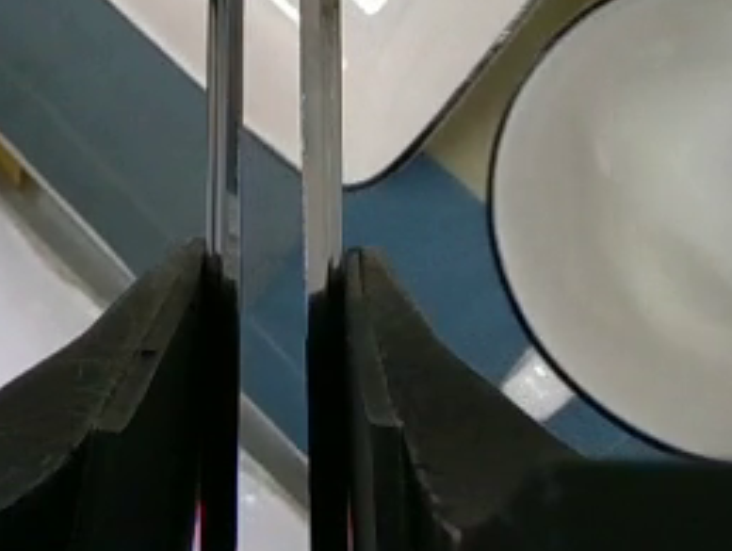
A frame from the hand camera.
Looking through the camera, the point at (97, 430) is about 8.5 cm away.
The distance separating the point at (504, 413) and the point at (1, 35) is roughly 30.8 cm.
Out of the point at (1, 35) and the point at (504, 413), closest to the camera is the point at (504, 413).
